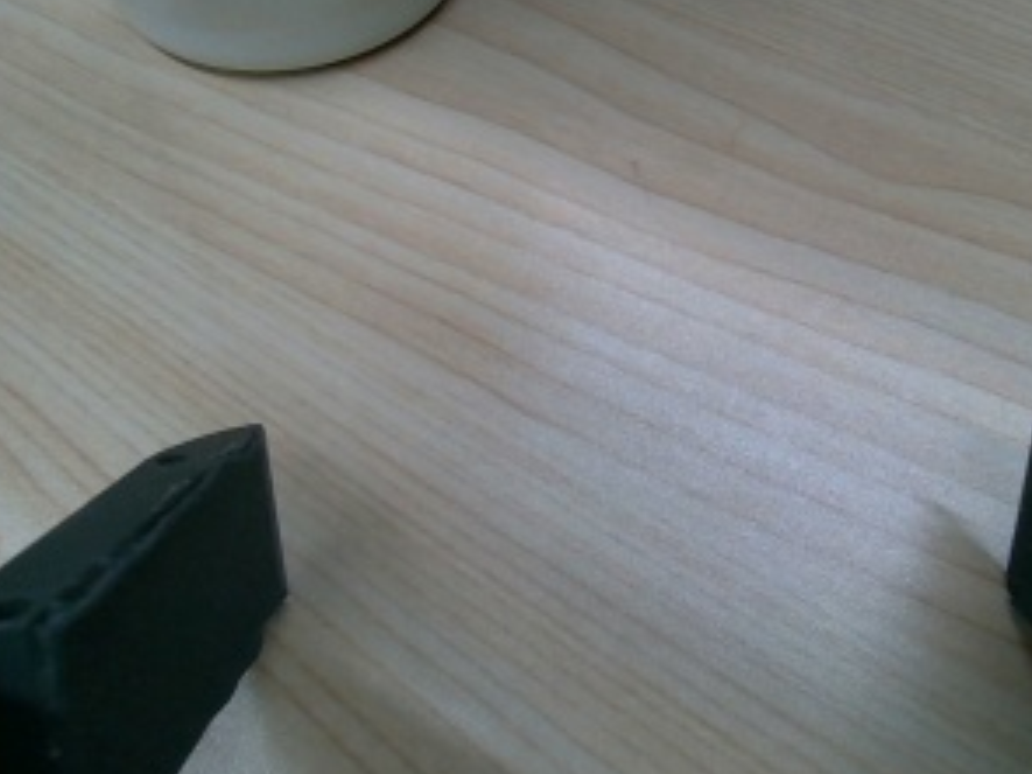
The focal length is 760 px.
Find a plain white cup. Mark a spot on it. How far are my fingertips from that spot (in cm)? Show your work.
Where the fingertips would meet: at (639, 436), depth ≈ 11.2 cm
Plain white cup: at (232, 19), depth ≈ 12.5 cm
Forward = object depth - fingertip depth = 12.5 - 11.2 = 1.3 cm
Right of the fingertips ≈ -6.6 cm
Down from the fingertips ≈ -6.8 cm
Distance = √(forward² + right² + down²) = √(1.3² + (-6.6)² + (-6.8)²) = 9.6 cm
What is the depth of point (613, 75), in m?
0.14
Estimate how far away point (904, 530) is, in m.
0.10
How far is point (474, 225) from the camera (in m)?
0.12
